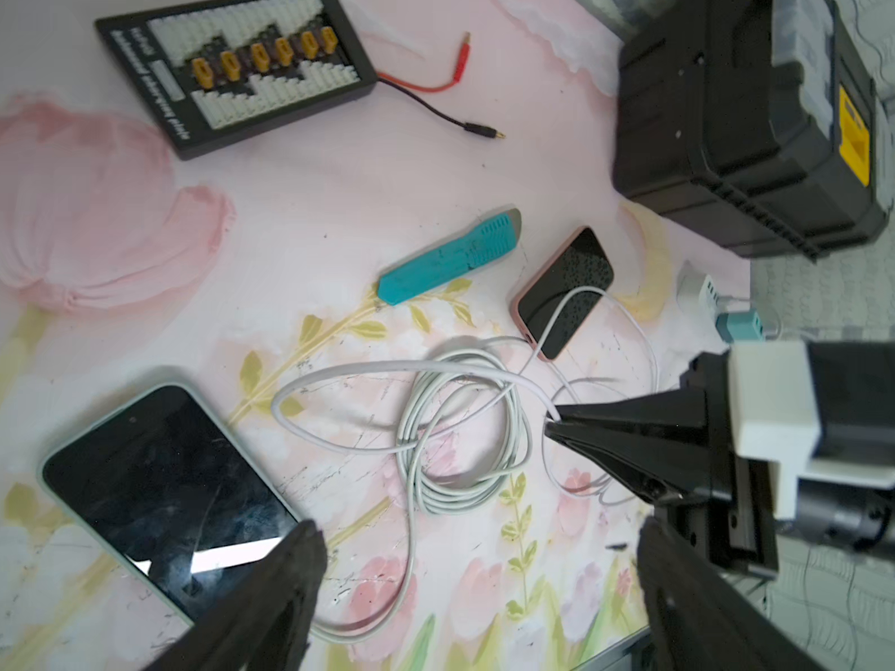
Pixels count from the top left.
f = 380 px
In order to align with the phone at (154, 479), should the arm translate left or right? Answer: left
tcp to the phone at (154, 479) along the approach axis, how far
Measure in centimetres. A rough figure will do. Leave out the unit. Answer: 9
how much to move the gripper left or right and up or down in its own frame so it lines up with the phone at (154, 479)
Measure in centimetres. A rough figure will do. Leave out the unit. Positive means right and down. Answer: [-18, 8]
